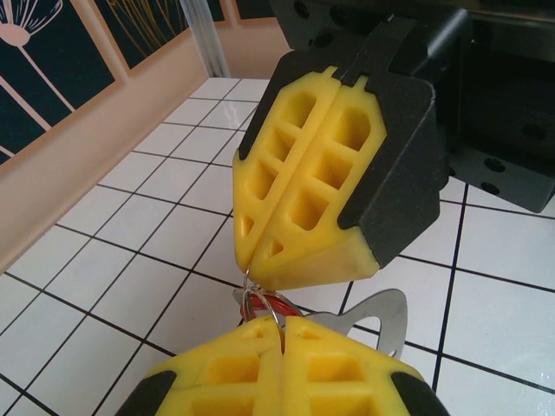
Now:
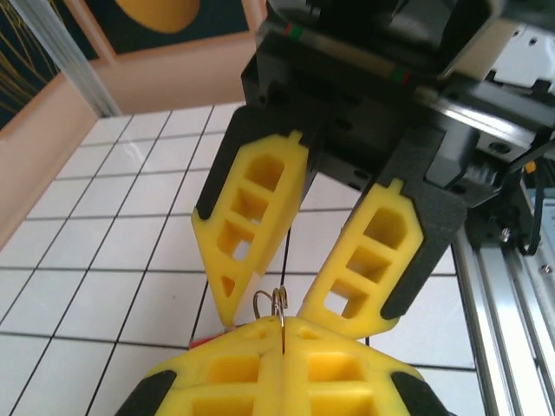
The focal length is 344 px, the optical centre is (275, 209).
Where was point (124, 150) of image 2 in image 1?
[228, 107]
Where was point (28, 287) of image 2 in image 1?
[124, 207]
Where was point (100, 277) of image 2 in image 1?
[186, 212]
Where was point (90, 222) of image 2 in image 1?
[187, 163]
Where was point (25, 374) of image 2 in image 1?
[110, 277]
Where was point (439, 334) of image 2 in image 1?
[530, 348]
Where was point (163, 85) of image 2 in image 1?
[276, 54]
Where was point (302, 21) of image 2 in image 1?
moved
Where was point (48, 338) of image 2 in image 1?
[134, 253]
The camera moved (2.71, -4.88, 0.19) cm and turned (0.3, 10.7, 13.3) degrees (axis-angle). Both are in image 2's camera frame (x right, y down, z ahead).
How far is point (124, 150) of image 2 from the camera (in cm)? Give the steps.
Match in image 1: (228, 107)
Lens distortion: small
Corrected for the turn = (228, 107) rotated by (-0.3, -10.7, -13.3) degrees = (137, 126)
Disparity in y = 126 - 150 = -24 px
Pixels from centre = 126 - 209 = -83 px
Depth = (focal length · move down - pixels from centre · move ahead) / disparity = (344 · (-4.88) - (-83) · 0.19) / (-24) = (-1678.72 - (-15.77)) / (-24) = -1662.95 / (-24) = 69.3 cm
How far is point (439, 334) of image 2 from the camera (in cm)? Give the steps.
Match in image 1: (530, 348)
Lens distortion: small
Corrected for the turn = (530, 348) rotated by (-0.3, -10.7, -13.3) degrees = (464, 286)
Disparity in y = 286 - 334 = -48 px
Pixels from centre = 286 - 209 = 77 px
Depth = (focal length · move down - pixels from centre · move ahead) / disparity = (344 · (-4.88) - 77 · 0.19) / (-48) = (-1678.72 - 14.63) / (-48) = -1693.35 / (-48) = 35.3 cm
